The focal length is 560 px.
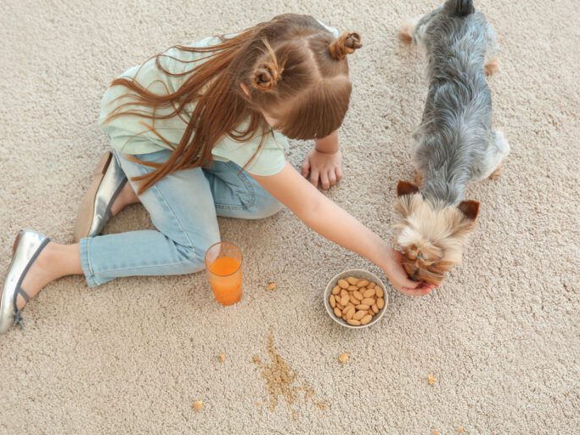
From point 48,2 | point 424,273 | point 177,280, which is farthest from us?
point 48,2

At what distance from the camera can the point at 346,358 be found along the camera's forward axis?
1.40 m

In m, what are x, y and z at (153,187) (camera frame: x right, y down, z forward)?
(-0.34, -0.07, 1.36)

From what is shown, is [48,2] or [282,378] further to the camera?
[48,2]

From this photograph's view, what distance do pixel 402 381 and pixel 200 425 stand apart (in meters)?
0.51

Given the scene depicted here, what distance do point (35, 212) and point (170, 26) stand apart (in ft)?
2.42

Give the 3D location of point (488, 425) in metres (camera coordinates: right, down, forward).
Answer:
(0.48, 0.50, 1.35)

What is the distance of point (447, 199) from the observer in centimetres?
132

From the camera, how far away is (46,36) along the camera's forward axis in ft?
5.86

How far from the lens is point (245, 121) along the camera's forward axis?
43.5 inches

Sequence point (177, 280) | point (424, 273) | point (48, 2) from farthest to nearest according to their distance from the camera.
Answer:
point (48, 2), point (177, 280), point (424, 273)

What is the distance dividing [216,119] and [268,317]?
1.93ft

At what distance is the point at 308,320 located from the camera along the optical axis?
4.75 ft

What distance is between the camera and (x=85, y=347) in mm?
1416

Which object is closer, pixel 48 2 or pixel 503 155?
pixel 503 155

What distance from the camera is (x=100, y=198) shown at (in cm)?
149

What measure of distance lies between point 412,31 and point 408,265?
0.86 metres

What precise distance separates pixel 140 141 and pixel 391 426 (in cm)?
90

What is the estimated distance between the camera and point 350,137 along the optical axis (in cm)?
166

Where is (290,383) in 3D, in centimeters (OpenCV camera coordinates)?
(0, 41, 138)

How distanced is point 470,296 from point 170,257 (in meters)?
0.79

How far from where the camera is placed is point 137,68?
132cm
